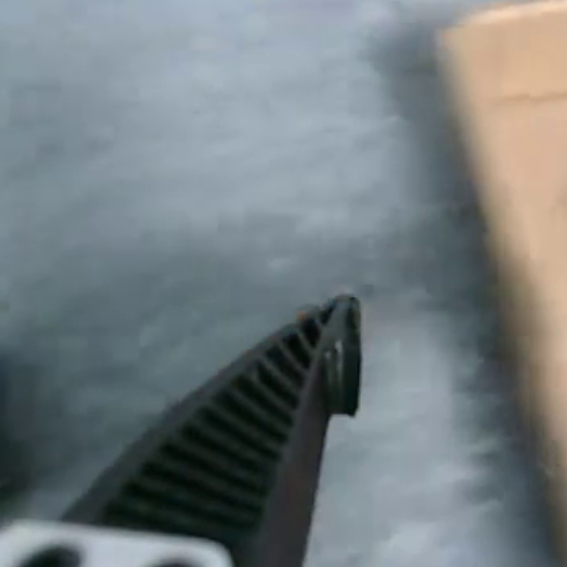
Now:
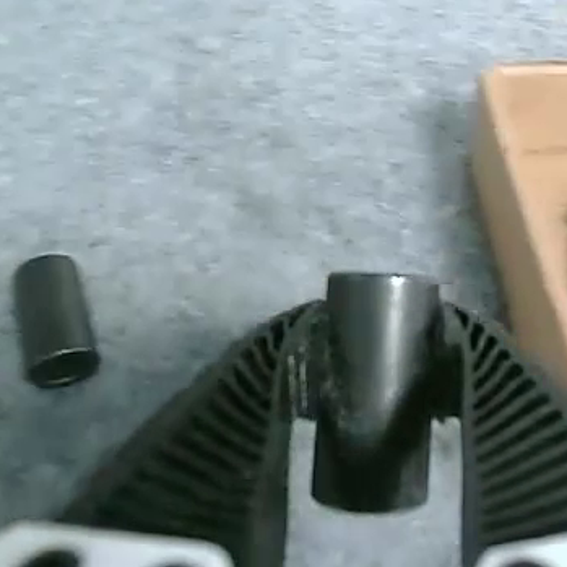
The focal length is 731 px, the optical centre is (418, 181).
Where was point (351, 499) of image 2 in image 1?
moved
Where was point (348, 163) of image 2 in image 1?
[299, 146]
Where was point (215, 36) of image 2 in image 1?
out of view
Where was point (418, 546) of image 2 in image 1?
out of view
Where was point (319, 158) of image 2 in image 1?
[261, 144]
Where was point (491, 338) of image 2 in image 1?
on the gripper
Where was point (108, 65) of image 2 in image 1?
out of view
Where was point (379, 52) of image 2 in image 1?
out of view
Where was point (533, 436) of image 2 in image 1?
on the gripper
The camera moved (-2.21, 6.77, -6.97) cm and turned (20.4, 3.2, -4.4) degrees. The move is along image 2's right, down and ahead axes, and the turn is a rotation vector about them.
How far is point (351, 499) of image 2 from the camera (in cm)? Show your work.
Match in image 1: it moved, so can't triangulate
Depth by eye ≈ 11.0 cm
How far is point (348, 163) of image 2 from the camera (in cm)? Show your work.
Match in image 1: (299, 146)
Lens distortion: small
Without the rotation = (299, 146) rotated by (-20.4, -3.2, 4.4) degrees = (243, 403)
Disparity in y = 403 - 163 = 240 px
Pixels from centre = 403 - 181 = 222 px
Depth = (focal length * move down - pixels from centre * move ahead) / disparity = (731 * 6.77 - 222 * (-6.97)) / 240 = (4948.87 - (-1547.34)) / 240 = 6496.21 / 240 = 27.1 cm
